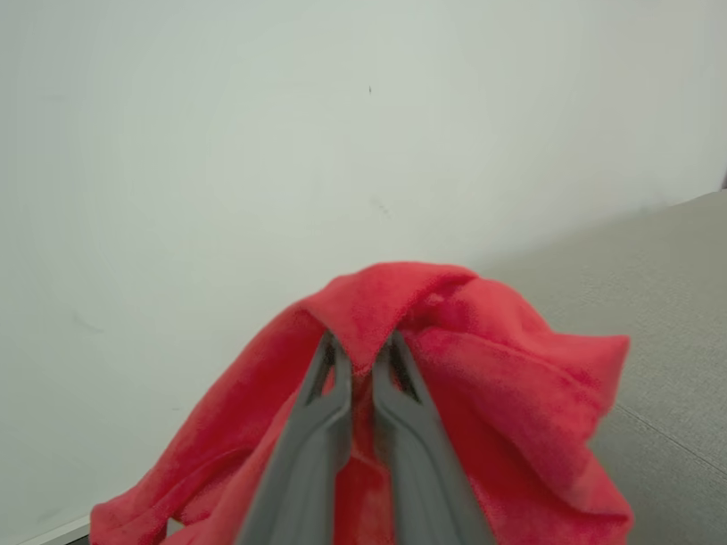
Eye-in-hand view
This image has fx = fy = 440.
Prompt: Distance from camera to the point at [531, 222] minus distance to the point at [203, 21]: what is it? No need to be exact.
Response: It's 47 centimetres farther away.

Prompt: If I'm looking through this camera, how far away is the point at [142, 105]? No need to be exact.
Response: I'd estimate 47 centimetres.

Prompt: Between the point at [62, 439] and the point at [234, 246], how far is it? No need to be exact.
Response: Just about 34 centimetres.

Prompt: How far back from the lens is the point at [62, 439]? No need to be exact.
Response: Estimated at 54 centimetres.

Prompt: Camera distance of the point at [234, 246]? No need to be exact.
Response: It's roughly 58 centimetres from the lens.

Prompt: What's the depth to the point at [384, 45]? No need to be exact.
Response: Roughly 60 centimetres from the viewpoint.

